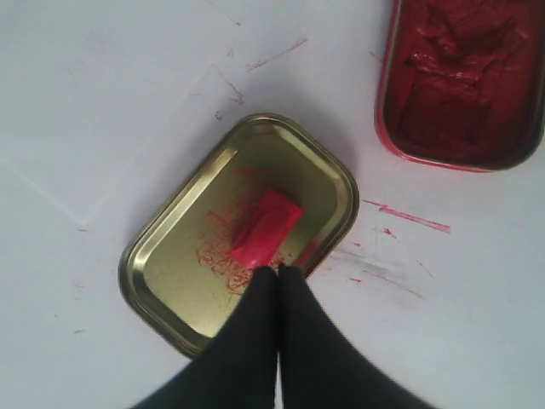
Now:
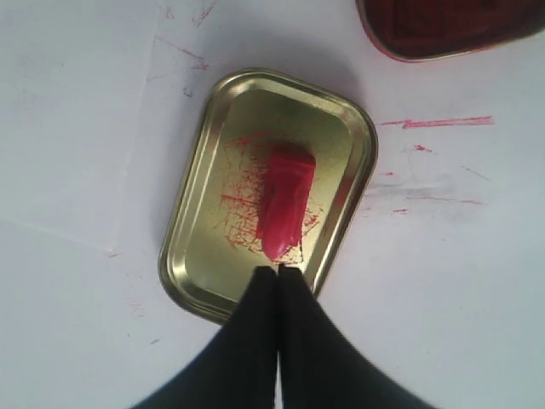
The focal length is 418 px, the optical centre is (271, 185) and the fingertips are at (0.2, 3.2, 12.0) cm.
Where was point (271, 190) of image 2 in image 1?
[260, 215]
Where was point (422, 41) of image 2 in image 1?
[416, 145]
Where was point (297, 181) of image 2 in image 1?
[285, 216]
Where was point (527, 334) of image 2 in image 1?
out of view
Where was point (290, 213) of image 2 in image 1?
[271, 240]
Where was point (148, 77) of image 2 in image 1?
[192, 92]
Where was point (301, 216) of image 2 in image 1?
[275, 249]
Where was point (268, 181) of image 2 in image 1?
[257, 210]
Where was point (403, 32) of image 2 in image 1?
[403, 134]
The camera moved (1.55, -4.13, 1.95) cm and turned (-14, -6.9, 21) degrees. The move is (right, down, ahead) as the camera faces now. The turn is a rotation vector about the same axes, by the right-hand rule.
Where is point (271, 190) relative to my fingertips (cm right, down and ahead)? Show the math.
In image 1: (260, 215)
Lens distortion: small
Without the rotation = (260, 215) rotated by (14, 6.9, -21) degrees = (303, 107)
Disparity in y = 107 − 190 = -83 px
Pixels from centre = 107 − 185 = -78 px
Depth = (focal length × move down − pixels from centre × move ahead) / disparity = (418 × (-4.13) − (-78) × 1.95) / (-83) = (-1726.34 − (-152.1)) / (-83) = -1574.24 / (-83) = 19.0 cm
Right of the camera = (x − centre x) × depth / focal length = (271 − 271) × 19.0 / 418 = 0.0 cm
Down from the camera = (y − centre y) × depth / focal length = (190 − 185) × 19.0 / 418 = 0.2 cm
Offset = (right, down, depth) − fingertips = (0.0, 0.2, 19.0) − (0.2, 3.2, 12.0) = (-0.2, -3.0, 7.0) cm
Between the fingers? no
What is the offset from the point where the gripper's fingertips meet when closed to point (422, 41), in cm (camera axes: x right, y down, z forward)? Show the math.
In image 1: (416, 145)
Lens distortion: small
Without the rotation = (416, 145) rotated by (14, 6.9, -21) degrees = (440, -33)
Disparity in y = -33 − 41 = -74 px
Pixels from centre = -33 − 185 = -218 px
Depth = (focal length × move down − pixels from centre × move ahead) / disparity = (418 × (-4.13) − (-218) × 1.95) / (-74) = (-1726.34 − (-425.1)) / (-74) = -1301.24 / (-74) = 17.6 cm
Right of the camera = (x − centre x) × depth / focal length = (422 − 271) × 17.6 / 418 = 6.4 cm
Down from the camera = (y − centre y) × depth / focal length = (41 − 185) × 17.6 / 418 = -6.1 cm
Offset = (right, down, depth) − fingertips = (6.4, -6.1, 17.6) − (0.2, 3.2, 12.0) = (6.2, -9.3, 5.6) cm
Between the fingers? no
